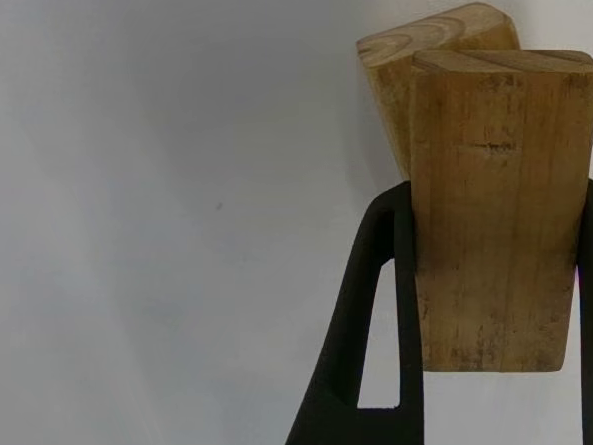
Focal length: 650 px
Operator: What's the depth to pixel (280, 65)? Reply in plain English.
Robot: Maybe 190 mm.
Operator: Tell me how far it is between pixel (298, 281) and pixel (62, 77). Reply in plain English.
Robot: It's about 91 mm.
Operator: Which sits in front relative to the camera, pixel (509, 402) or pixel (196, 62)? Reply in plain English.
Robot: That would be pixel (196, 62).
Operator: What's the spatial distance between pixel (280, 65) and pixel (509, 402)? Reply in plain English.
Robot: They're about 153 mm apart.
